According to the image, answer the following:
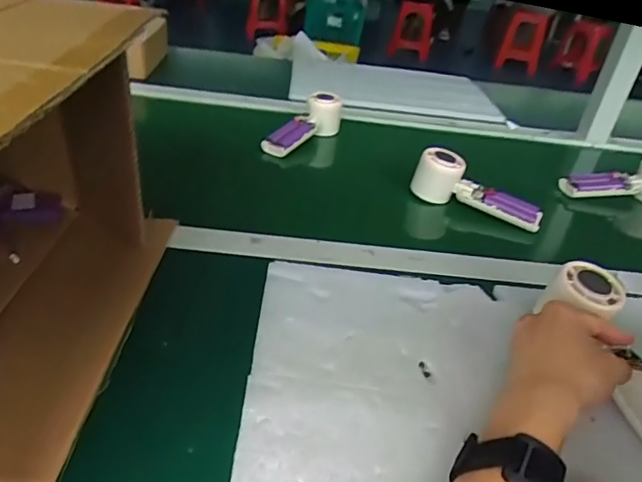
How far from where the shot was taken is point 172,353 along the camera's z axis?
1.328 ft

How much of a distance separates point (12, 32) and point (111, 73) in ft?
0.273

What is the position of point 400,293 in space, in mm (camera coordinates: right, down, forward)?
(75, 49, 486)

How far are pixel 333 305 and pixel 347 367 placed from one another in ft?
0.229

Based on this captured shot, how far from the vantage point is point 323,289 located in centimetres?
46.9

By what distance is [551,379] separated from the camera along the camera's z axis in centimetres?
33.0

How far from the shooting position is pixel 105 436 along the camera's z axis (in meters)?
0.337

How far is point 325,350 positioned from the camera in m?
0.412

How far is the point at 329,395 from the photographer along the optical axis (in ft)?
1.236

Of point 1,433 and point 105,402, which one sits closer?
point 1,433

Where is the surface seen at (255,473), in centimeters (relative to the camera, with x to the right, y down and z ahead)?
(-4.1, 14.6, 32.1)

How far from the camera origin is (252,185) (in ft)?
3.316

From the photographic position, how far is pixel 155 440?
339 millimetres

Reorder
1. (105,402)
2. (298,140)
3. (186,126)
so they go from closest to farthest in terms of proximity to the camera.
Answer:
(105,402) < (298,140) < (186,126)

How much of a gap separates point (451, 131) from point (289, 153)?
346 millimetres

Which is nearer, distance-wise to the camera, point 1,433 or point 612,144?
point 1,433

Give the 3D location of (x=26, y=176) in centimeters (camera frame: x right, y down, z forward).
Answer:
(-30.1, -6.6, 51.5)

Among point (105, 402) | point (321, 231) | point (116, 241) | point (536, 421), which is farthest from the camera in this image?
point (321, 231)

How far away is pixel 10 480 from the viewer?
0.974 ft

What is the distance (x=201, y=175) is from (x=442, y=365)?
0.748 meters

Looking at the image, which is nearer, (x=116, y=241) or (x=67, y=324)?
(x=67, y=324)

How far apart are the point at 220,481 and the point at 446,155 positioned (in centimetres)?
48.8

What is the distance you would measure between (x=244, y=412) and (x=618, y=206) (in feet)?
2.118
